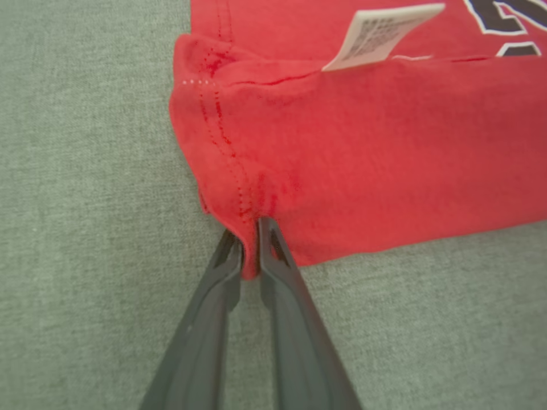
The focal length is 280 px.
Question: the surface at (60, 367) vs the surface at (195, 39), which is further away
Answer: The surface at (195, 39).

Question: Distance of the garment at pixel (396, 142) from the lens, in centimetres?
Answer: 11.3 cm.

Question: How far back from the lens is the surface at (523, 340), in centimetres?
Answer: 10.5 cm.

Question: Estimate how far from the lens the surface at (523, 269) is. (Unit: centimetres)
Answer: 11.1 cm.

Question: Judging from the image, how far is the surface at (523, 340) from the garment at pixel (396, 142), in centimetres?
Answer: 8.6 cm.

